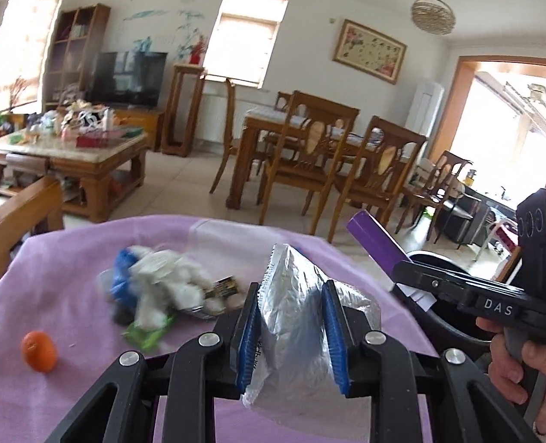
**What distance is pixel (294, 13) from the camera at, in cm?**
274.5 cm or so.

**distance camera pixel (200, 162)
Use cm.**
Roughly 300.2 cm from the viewpoint.

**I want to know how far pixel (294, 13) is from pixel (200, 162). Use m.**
Just about 2.375 m.

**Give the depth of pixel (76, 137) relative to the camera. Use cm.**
135.7 cm from the camera.

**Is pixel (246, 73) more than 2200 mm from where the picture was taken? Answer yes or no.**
Yes

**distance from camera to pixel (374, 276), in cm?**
About 180.6 cm from the camera.

